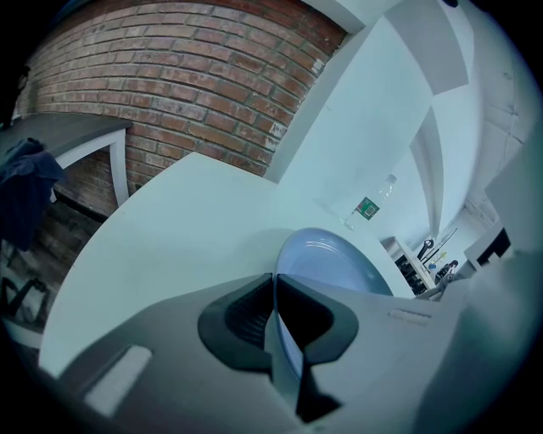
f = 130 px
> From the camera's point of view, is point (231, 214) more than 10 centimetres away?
yes
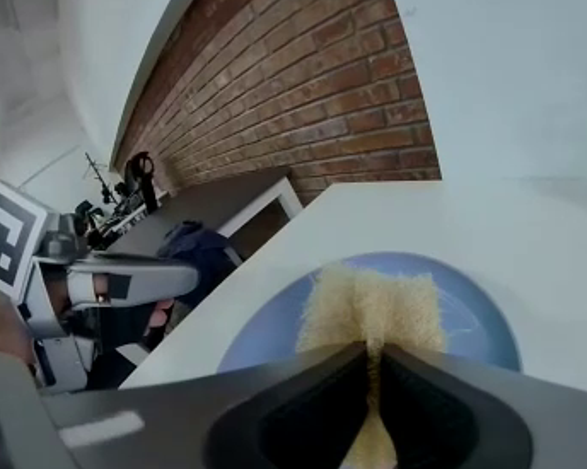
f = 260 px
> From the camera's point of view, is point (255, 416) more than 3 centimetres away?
yes
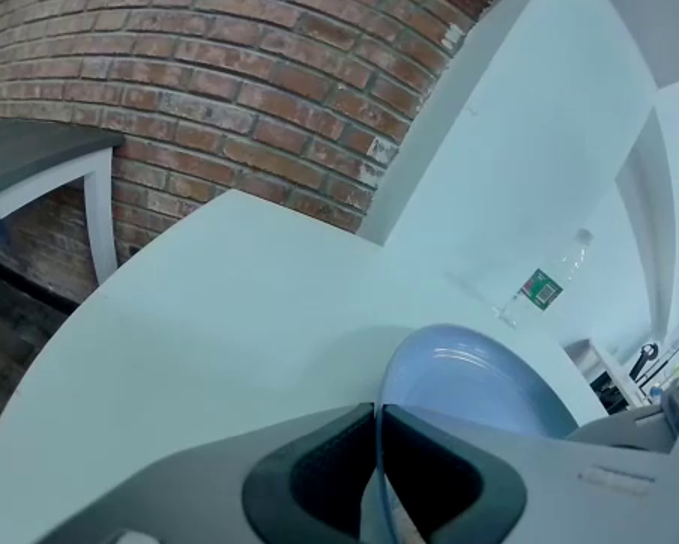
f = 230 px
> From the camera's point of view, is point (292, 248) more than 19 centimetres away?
yes
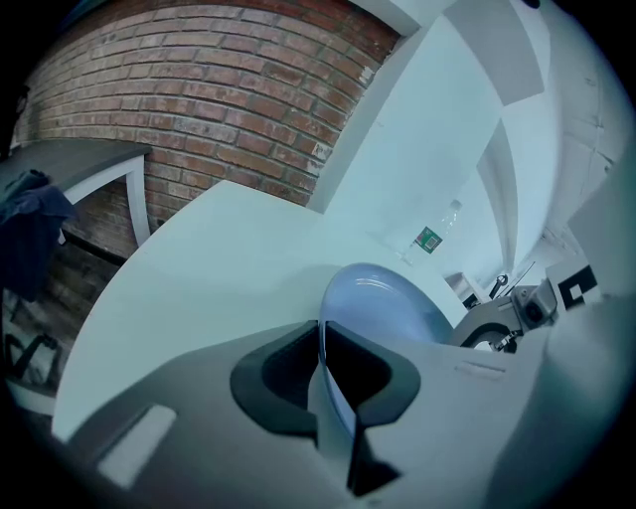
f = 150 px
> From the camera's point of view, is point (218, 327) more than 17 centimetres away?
no
